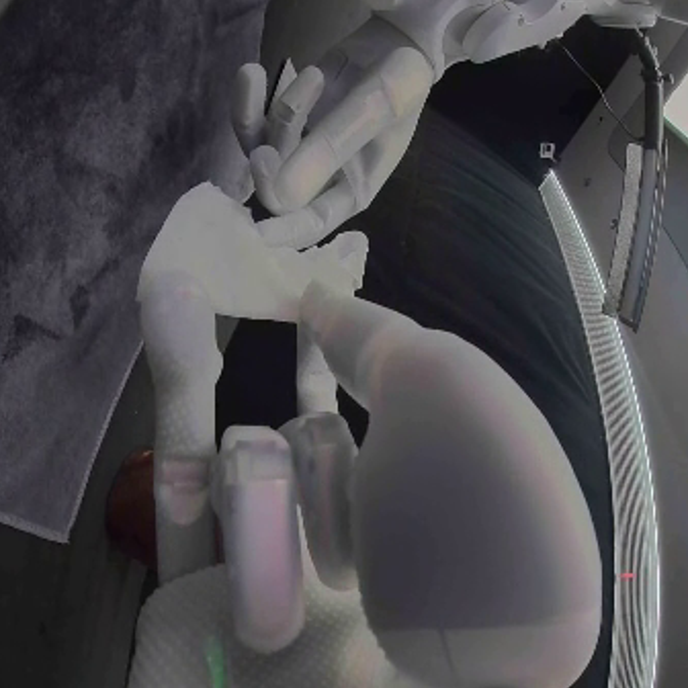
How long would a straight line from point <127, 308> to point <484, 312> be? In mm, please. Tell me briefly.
I'd say 1303 mm.
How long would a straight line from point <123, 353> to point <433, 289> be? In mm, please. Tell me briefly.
I'd say 1122 mm.
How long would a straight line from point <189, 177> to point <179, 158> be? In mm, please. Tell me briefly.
I'd say 20 mm.
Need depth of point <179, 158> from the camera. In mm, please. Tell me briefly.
It's 167 mm away.
